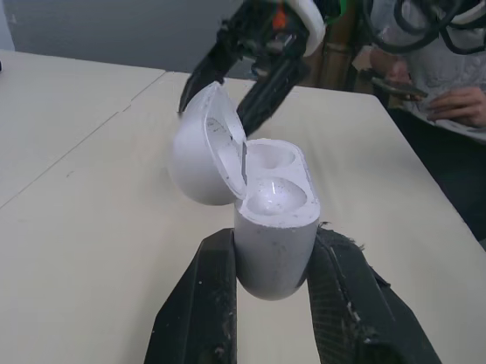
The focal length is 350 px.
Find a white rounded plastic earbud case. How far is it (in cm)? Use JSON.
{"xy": [218, 168], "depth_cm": 8.0}
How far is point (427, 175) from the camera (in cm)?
38.4
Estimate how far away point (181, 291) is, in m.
0.069
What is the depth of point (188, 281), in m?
0.071
